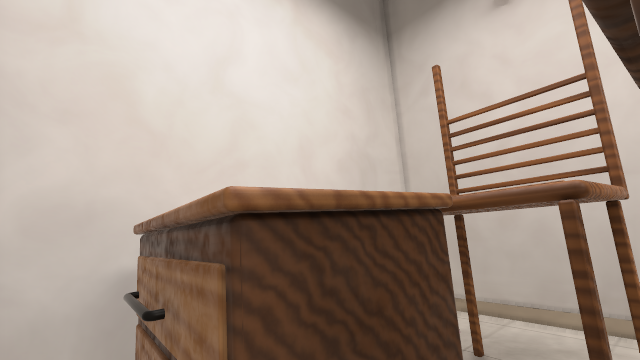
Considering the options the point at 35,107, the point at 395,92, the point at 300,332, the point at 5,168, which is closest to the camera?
the point at 300,332

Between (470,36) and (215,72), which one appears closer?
(215,72)

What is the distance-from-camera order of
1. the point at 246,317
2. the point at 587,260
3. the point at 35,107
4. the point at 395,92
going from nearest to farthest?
the point at 246,317 < the point at 587,260 < the point at 35,107 < the point at 395,92

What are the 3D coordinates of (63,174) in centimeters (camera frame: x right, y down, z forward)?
(-96.4, -2.1, 115.1)

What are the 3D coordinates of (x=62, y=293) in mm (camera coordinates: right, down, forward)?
(-918, 405, 1092)

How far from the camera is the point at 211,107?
1.558 meters

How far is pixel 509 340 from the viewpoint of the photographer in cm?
149.1

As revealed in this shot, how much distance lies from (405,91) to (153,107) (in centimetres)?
184.7

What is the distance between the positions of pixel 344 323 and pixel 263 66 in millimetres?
1663

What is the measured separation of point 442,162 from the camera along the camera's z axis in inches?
86.31

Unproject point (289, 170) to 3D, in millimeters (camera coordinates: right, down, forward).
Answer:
(-178, -55, 1784)

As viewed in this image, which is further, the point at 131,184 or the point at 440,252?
the point at 131,184

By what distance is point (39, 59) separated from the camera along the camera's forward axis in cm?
116.7

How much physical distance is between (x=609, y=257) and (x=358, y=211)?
1.698 metres

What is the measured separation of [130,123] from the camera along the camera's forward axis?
1.319 metres

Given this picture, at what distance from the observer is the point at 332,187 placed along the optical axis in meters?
1.965

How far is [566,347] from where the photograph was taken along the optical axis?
53.80 inches

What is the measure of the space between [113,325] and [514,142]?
7.221 feet

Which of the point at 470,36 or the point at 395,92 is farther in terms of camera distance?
the point at 395,92

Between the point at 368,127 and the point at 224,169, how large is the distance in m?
1.175

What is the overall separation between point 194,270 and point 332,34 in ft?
7.078

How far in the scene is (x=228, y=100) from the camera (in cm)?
162.3

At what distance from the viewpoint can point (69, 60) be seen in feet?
4.019
